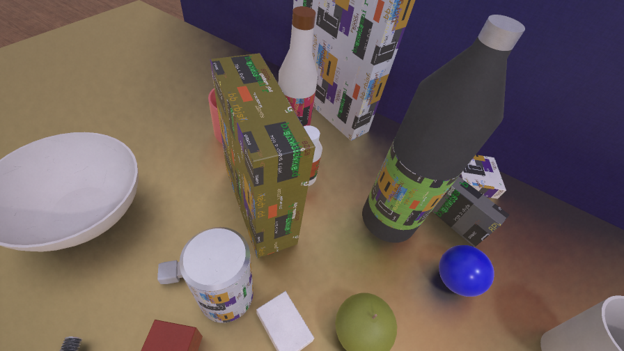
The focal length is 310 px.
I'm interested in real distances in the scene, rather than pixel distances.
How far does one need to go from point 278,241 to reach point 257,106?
0.611 ft

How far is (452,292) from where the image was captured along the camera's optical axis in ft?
1.416

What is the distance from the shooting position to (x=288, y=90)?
466 mm

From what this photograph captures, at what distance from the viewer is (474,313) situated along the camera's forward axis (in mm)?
416

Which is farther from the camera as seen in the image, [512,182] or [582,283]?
[512,182]

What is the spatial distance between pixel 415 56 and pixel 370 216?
42.0 cm

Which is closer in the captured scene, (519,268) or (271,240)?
(271,240)

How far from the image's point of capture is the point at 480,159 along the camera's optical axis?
22.40 inches

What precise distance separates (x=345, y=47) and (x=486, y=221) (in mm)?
340

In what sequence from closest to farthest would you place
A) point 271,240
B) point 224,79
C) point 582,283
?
point 224,79
point 271,240
point 582,283

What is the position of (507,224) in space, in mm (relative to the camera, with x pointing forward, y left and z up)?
(516, -326, -82)

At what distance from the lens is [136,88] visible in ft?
2.023

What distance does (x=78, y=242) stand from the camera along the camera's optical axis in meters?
0.367

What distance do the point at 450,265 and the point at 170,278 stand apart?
1.161 ft

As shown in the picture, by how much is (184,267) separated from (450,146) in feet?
0.925

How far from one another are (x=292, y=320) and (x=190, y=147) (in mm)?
338

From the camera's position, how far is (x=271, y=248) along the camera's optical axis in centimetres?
42.4

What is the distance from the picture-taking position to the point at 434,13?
613mm

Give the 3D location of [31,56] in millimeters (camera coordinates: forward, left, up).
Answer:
(640, 579, 245)

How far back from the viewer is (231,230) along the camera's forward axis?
317mm

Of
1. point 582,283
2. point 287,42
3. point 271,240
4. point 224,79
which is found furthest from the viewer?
point 287,42

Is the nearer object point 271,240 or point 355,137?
point 271,240

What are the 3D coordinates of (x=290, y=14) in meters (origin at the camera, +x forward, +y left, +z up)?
(0.789, 0.056, 0.409)
